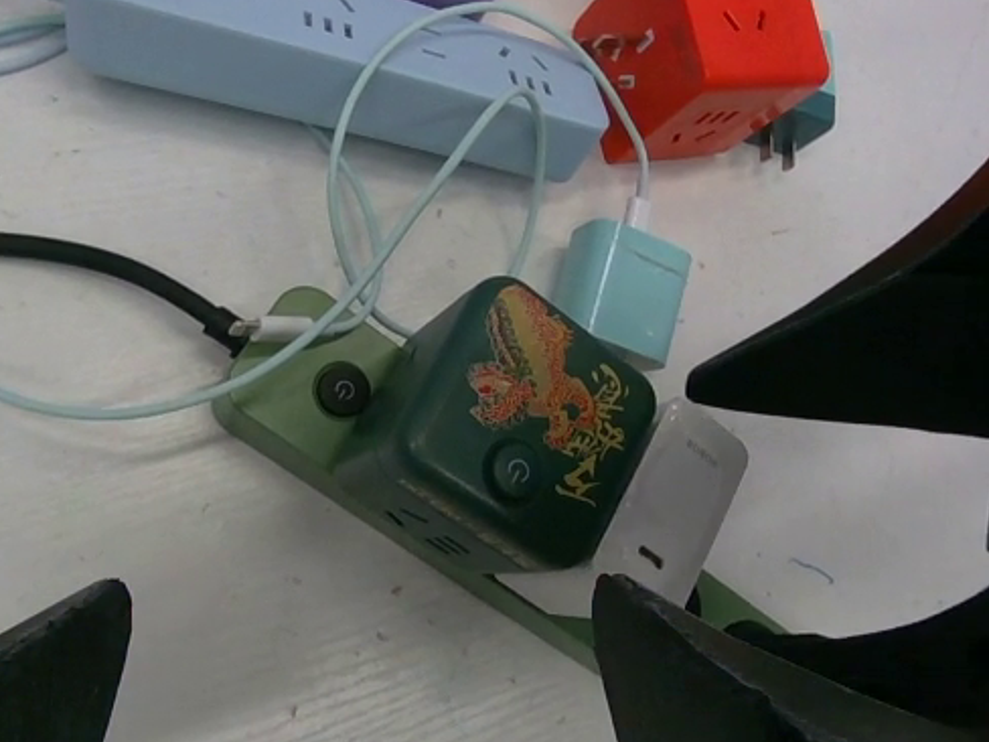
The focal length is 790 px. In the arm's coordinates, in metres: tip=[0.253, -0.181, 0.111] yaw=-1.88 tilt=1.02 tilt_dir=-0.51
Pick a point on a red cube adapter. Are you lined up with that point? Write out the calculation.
Red cube adapter: at (710, 51)
Where the gripper would land if lowered vertically: (272, 582)
Gap right in the image ≈ 0.131 m
Gap up in the image ≈ 0.172 m
Image right, in the arm's axes = (cos(yaw), sin(yaw)) = (cos(-1.88), sin(-1.88)) = (-0.304, -0.953)
Image up, in the arm's axes = (-sin(yaw), cos(yaw)) = (0.953, -0.304)
Move = gap right × image right + gap up × image up = 0.131 × (-0.304, -0.953) + 0.172 × (0.953, -0.304) = (0.124, -0.177) m
Goal = tip + move = (0.253, -0.181) + (0.124, -0.177) = (0.377, -0.358) m
Distance to move = √(0.124² + (-0.177)²) = 0.216 m
Lined up (within 0.02 m)? 0.216 ≥ 0.02, so no
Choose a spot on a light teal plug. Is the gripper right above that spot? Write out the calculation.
Light teal plug: at (625, 278)
Where the gripper would land if lowered vertically: (272, 582)
Gap right in the image ≈ 0.114 m
Gap up in the image ≈ 0.103 m
Image right, in the arm's axes = (cos(yaw), sin(yaw)) = (cos(-1.88), sin(-1.88)) = (-0.304, -0.953)
Image up, in the arm's axes = (-sin(yaw), cos(yaw)) = (0.953, -0.304)
Move = gap right × image right + gap up × image up = 0.114 × (-0.304, -0.953) + 0.103 × (0.953, -0.304) = (0.064, -0.140) m
Goal = tip + move = (0.253, -0.181) + (0.064, -0.140) = (0.317, -0.321) m
Distance to move = √(0.064² + (-0.140)²) = 0.154 m
Lined up (within 0.02 m)? 0.154 ≥ 0.02, so no
